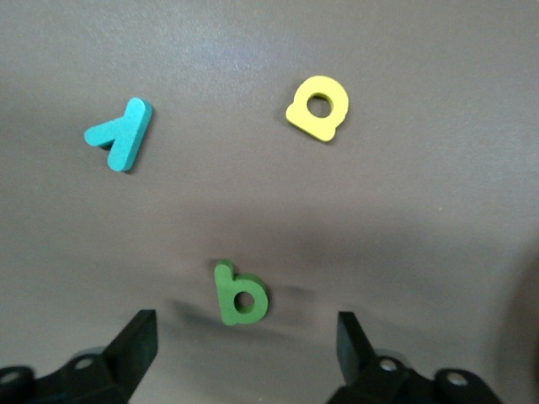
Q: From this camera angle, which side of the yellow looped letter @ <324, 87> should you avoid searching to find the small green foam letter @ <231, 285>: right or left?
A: right
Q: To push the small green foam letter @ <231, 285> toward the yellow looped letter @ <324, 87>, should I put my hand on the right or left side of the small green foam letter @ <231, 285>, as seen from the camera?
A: left
